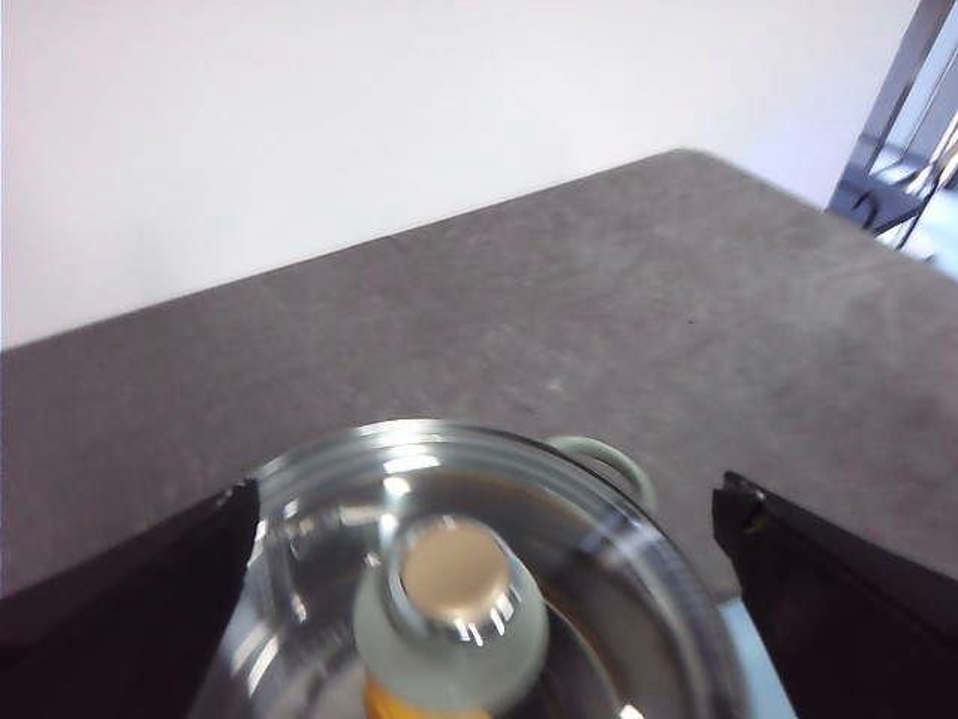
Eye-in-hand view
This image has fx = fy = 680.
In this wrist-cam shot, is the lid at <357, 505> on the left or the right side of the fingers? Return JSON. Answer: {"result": "left"}
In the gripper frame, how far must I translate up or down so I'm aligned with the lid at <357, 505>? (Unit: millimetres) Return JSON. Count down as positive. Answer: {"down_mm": 120}
